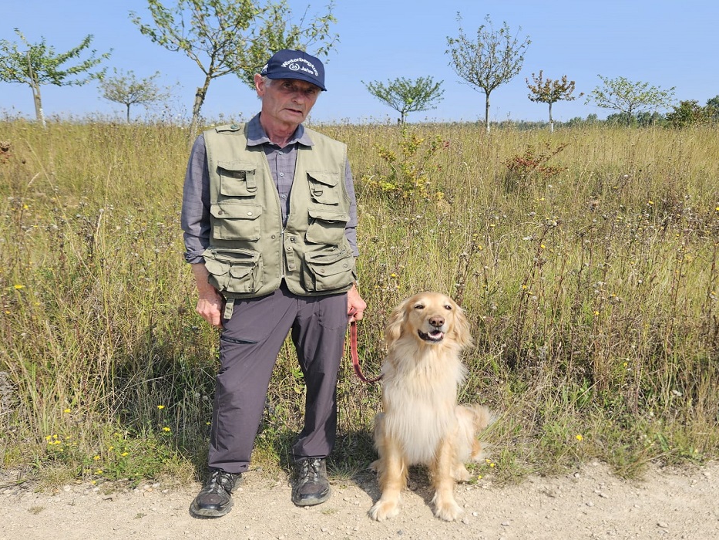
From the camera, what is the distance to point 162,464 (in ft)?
10.0

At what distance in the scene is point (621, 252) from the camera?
4206mm

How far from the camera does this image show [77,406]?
3.36 metres

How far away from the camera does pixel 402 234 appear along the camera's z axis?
17.3ft

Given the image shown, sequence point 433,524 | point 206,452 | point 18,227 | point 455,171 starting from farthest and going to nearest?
point 455,171 → point 18,227 → point 206,452 → point 433,524

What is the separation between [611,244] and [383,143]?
16.8ft

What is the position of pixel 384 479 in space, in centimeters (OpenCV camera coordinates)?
(14, 111, 278)

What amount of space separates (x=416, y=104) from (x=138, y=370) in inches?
978

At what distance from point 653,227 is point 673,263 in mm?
632

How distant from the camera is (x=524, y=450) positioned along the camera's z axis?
3024mm

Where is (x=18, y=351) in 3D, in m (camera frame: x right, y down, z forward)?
(-2.17, 0.52, 3.50)

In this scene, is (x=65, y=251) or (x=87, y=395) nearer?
(x=87, y=395)

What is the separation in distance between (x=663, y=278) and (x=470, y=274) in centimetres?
152

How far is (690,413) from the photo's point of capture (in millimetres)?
3042

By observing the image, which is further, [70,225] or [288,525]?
[70,225]

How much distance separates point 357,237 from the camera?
5029 millimetres

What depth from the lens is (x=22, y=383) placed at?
343cm

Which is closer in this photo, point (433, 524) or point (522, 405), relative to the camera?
point (433, 524)

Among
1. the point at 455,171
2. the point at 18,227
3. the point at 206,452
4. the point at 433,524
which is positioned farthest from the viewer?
the point at 455,171

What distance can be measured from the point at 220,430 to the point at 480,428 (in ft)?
4.85

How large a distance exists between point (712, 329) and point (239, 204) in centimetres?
314

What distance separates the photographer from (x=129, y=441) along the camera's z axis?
3.21 metres

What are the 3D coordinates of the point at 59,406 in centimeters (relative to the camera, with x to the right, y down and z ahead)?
(-181, 83, 330)
